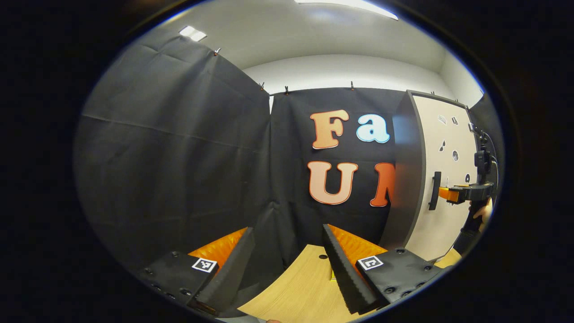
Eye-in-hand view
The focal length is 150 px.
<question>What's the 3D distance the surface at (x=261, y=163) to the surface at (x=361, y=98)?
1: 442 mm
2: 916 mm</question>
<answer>2</answer>
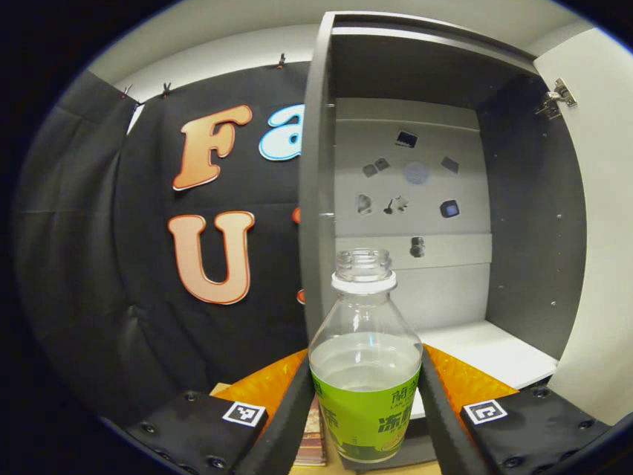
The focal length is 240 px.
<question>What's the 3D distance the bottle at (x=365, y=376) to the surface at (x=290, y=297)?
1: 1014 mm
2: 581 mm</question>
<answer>2</answer>
